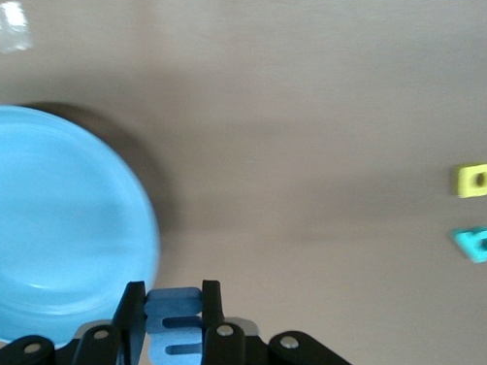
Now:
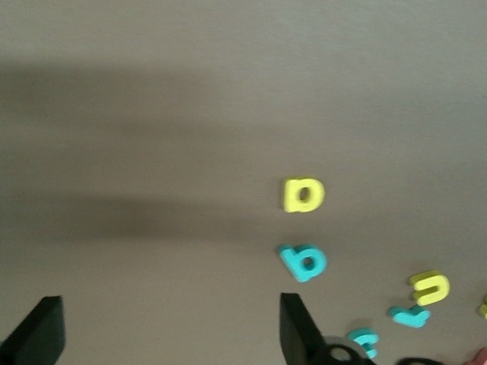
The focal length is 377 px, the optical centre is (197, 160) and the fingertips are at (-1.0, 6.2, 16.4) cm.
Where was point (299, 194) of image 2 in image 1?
[473, 180]
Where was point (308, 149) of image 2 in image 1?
[479, 136]
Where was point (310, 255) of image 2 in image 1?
out of view
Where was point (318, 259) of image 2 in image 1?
out of view
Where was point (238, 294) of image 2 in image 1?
[413, 279]
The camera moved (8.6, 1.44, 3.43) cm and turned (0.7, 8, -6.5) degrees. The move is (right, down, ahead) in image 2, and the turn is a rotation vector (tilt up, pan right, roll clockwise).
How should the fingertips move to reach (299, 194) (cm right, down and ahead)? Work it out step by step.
In image 1: (473, 180)
Lens distortion: small
Without the rotation = (473, 180) rotated by (-0.7, -8, 6.5) degrees = (396, 208)
Parallax in x = 396 - 299 = 97 px
Pixels from centre = 396 - 197 = 199 px
Depth = (focal length * move right - pixels from centre * move ahead) / parallax = (377 * 8.6 - 199 * 3.43) / 97 = (3242.2 - 682.57) / 97 = 2559.63 / 97 = 26.4 cm
Right of the camera = (x - centre x) * depth / focal length = (299 - 197) * 26.4 / 377 = 7.1 cm
Down from the camera = (y - centre y) * depth / focal length = (194 - 160) * 26.4 / 377 = 2.4 cm
From the fingertips = (right, down, depth) - fingertips = (7.1, 2.4, 26.4) - (-1.0, 6.2, 16.4) = (8.1, -3.8, 10.0) cm
Is that point where the fingertips would close? no
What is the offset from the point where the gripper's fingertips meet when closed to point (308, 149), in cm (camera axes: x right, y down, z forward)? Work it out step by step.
In image 1: (479, 136)
Lens distortion: small
Without the rotation = (479, 136) rotated by (-0.7, -8, 6.5) degrees = (405, 169)
Parallax in x = 405 - 308 = 97 px
Pixels from centre = 405 - 197 = 208 px
Depth = (focal length * move right - pixels from centre * move ahead) / parallax = (377 * 8.6 - 208 * 3.43) / 97 = (3242.2 - 713.44) / 97 = 2528.76 / 97 = 26.1 cm
Right of the camera = (x - centre x) * depth / focal length = (308 - 197) * 26.1 / 377 = 7.7 cm
Down from the camera = (y - centre y) * depth / focal length = (149 - 160) * 26.1 / 377 = -0.8 cm
From the fingertips = (right, down, depth) - fingertips = (7.7, -0.8, 26.1) - (-1.0, 6.2, 16.4) = (8.7, -7.0, 9.7) cm
Is that point where the fingertips would close? no
